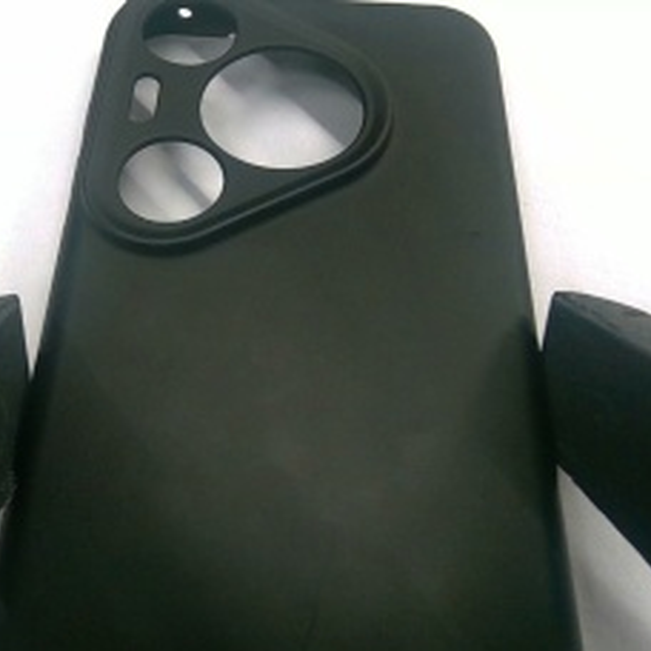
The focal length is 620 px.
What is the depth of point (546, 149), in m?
0.121
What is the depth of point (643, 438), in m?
0.068
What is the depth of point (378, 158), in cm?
9.7
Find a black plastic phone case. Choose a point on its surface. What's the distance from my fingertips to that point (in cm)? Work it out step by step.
Where the fingertips would meet: at (287, 378), depth ≈ 11.2 cm
Black plastic phone case: at (284, 521), depth ≈ 7.5 cm
Forward = object depth - fingertip depth = 7.5 - 11.2 = -3.7 cm
Right of the fingertips ≈ -0.3 cm
Down from the fingertips ≈ 1.5 cm
Straight-line distance = sqrt(forward^2 + right^2 + down^2) = sqrt((-3.7)^2 + (-0.3)^2 + 1.5^2) = 4.0 cm
